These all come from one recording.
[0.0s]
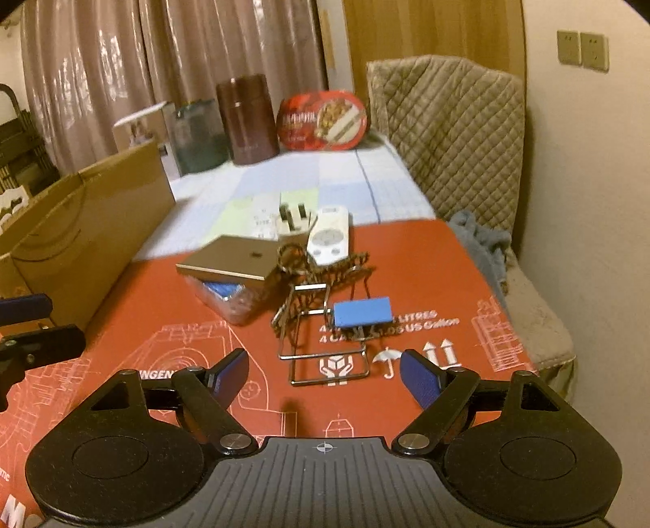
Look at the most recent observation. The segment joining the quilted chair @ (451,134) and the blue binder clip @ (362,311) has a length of 62.4 cm.
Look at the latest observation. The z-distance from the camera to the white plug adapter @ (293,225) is 33.3 cm.
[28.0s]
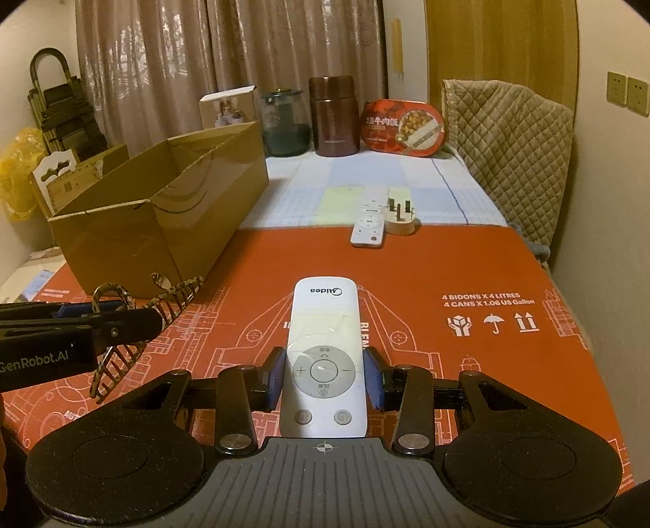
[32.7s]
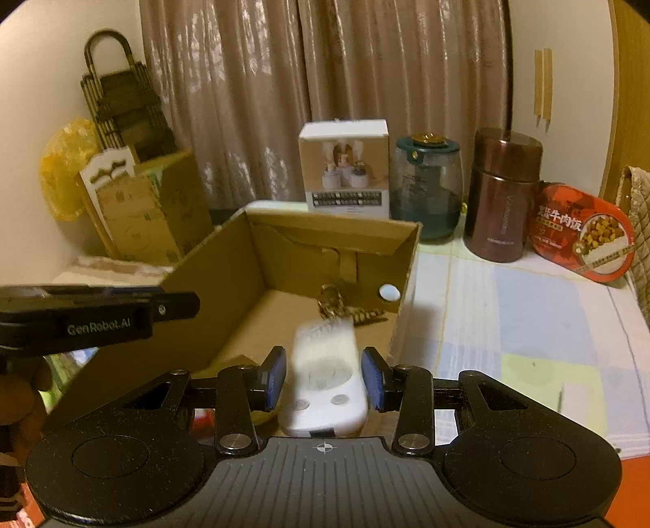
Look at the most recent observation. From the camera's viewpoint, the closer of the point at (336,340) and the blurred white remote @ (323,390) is the blurred white remote @ (323,390).
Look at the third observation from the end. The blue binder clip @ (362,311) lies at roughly 21.4 cm from the camera.
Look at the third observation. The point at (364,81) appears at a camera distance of 111.6 cm.
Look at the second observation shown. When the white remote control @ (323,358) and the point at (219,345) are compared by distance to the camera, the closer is the white remote control @ (323,358).
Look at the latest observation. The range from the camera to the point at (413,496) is 4.2 cm.
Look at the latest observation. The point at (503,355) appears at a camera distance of 29.8 cm.
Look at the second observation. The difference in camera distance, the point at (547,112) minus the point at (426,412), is 49.3 cm.
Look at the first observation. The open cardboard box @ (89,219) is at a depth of 28.0 cm.
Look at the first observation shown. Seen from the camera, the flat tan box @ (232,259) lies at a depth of 26.9 cm.
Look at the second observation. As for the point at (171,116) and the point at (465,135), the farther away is the point at (171,116).
